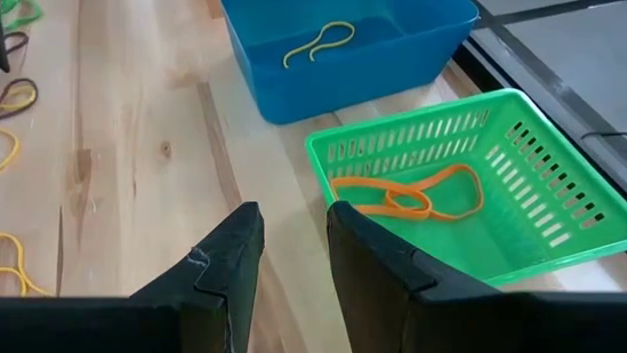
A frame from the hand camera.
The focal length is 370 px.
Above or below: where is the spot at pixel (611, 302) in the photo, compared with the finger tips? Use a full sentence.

The spot at pixel (611, 302) appears below the finger tips in the photo.

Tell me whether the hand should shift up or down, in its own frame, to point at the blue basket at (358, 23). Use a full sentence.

In the gripper's frame, the vertical direction toward the blue basket at (358, 23) is up.

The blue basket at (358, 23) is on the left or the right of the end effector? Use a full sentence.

The lateral correction needed for the blue basket at (358, 23) is to the right.

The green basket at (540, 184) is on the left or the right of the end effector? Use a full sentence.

The lateral correction needed for the green basket at (540, 184) is to the right.

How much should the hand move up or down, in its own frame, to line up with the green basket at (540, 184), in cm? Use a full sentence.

The up/down move of the end effector in its own frame that lines it up with the green basket at (540, 184) is 4.4 centimetres down.

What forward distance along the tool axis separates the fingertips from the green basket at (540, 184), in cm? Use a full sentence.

The axial distance from the jaws to the green basket at (540, 184) is 11.7 centimetres.

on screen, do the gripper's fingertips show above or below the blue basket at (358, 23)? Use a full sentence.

The gripper's fingertips appear below the blue basket at (358, 23) in the photo.

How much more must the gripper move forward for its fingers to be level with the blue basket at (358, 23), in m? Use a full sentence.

Counting only the direction the gripper points, the blue basket at (358, 23) is ahead of the jaw tips by 0.313 metres.

